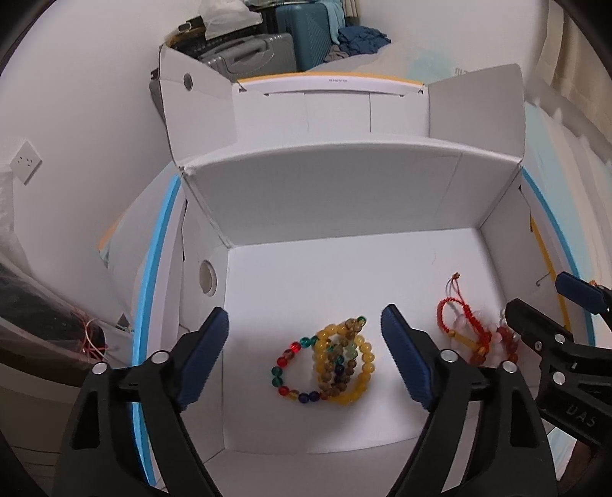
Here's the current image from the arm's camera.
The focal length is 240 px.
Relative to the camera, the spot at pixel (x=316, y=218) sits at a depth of 23.3 centimetres.
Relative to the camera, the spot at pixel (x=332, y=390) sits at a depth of 17.7 centimetres.
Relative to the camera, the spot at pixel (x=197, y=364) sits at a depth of 7.2 centimetres.
